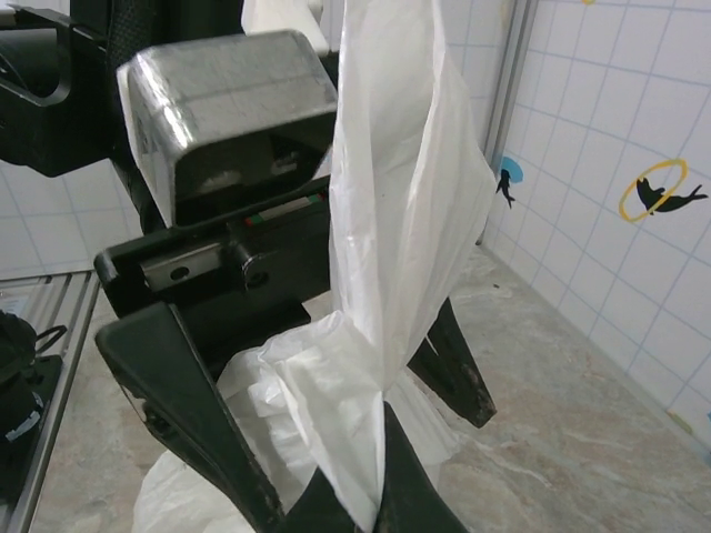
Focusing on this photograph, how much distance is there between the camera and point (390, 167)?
0.354ft

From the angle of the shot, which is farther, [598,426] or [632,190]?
[632,190]

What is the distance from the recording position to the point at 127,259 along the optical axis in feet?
0.43

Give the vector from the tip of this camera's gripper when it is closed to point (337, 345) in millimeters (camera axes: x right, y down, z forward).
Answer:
(-7, -16, 6)

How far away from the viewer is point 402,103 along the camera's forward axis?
0.11 meters

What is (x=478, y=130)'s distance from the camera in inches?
32.83

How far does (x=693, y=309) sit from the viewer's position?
536 mm

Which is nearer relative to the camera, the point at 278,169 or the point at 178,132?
the point at 178,132

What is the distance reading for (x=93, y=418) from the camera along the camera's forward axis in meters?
0.50

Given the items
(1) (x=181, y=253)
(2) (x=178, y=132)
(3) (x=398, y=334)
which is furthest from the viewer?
(1) (x=181, y=253)

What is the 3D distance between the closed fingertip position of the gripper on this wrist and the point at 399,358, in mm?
18

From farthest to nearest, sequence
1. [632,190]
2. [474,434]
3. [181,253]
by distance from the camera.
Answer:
[632,190] > [474,434] > [181,253]

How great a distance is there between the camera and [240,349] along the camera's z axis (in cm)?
16.5

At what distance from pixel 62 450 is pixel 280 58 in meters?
0.54

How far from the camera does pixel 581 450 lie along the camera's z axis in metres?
0.50

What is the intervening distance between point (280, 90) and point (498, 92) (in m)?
0.79

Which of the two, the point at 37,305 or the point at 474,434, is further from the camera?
the point at 37,305

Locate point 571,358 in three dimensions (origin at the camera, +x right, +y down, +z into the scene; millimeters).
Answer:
(311, 134, 635)

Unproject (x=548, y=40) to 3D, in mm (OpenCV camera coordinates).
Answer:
(306, -369, 700)

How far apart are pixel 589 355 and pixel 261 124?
0.68m

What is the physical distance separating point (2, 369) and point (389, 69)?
48.5cm

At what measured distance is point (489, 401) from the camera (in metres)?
0.14

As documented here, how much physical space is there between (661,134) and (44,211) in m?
0.89

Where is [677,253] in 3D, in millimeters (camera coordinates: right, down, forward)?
(404, -17, 547)

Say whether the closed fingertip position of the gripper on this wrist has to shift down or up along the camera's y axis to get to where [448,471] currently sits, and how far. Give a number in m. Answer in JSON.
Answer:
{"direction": "down", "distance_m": 0.188}

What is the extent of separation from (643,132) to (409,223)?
0.61 metres

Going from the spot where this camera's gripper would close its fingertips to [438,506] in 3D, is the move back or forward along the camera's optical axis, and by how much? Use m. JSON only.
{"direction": "back", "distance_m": 0.039}
